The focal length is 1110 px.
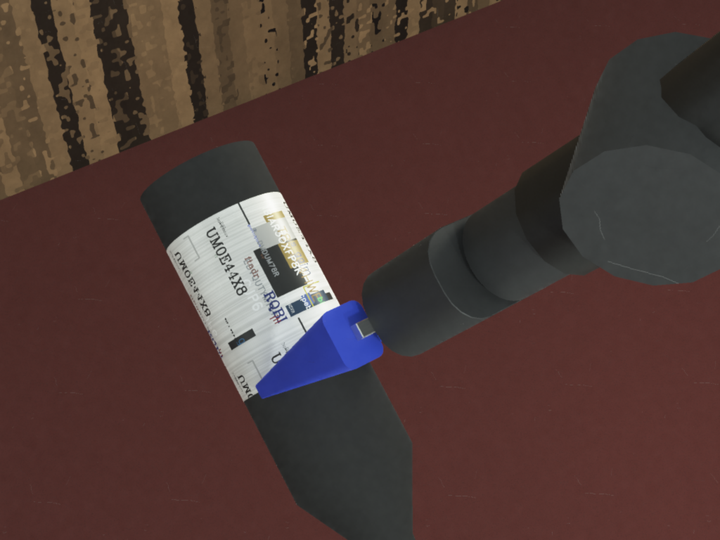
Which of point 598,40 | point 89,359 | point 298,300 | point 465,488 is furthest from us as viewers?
point 598,40

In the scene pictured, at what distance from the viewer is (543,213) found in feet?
1.770

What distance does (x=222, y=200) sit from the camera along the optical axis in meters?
0.725

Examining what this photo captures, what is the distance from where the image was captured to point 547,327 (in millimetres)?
2186

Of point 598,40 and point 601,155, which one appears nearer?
point 601,155

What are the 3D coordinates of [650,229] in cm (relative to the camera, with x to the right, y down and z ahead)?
(12.9, -1.8, 49.5)

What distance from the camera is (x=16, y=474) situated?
1956mm

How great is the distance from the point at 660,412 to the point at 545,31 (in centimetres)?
123.1

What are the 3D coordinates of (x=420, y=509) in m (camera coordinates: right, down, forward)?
(0.104, 0.409, 1.901)

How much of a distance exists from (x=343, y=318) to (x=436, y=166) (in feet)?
6.345

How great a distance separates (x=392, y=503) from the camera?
2.367ft

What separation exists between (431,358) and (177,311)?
0.517 meters

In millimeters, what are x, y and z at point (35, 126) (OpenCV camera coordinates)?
(-698, -309, 2393)

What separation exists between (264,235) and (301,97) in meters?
2.023

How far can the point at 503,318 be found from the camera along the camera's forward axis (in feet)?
7.229

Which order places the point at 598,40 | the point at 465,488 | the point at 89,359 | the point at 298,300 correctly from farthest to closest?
the point at 598,40 → the point at 89,359 → the point at 465,488 → the point at 298,300

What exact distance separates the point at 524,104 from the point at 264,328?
206.6cm

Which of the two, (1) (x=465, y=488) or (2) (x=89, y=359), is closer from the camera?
(1) (x=465, y=488)

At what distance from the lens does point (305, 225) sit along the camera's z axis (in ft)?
7.855

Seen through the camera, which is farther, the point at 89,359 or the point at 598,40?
the point at 598,40

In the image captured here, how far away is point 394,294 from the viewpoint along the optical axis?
0.600 meters

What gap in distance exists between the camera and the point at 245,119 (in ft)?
8.694

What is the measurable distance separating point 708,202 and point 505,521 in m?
1.483
